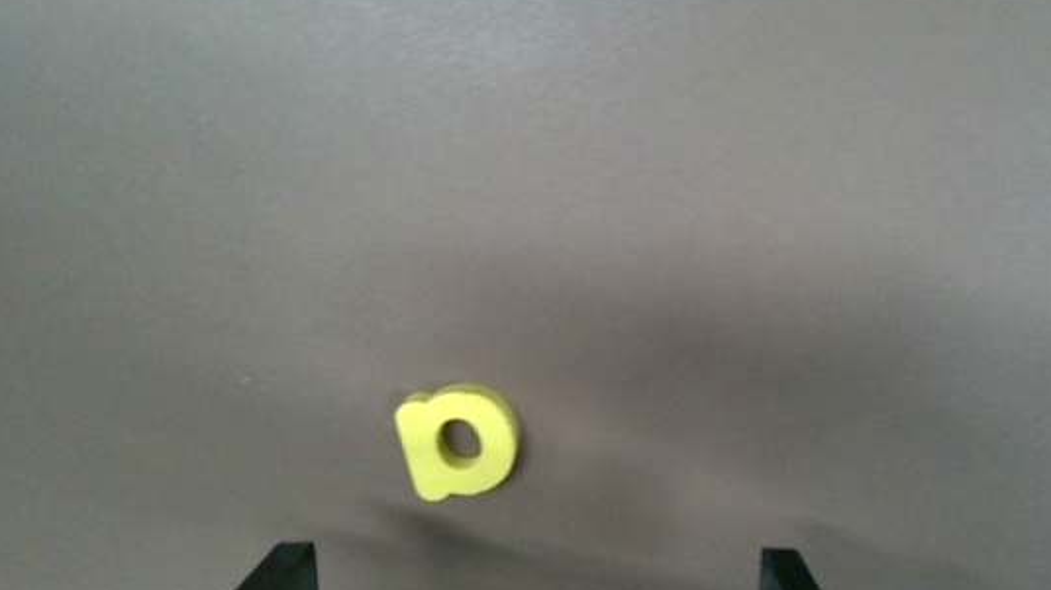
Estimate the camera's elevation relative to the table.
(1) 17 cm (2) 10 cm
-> 1
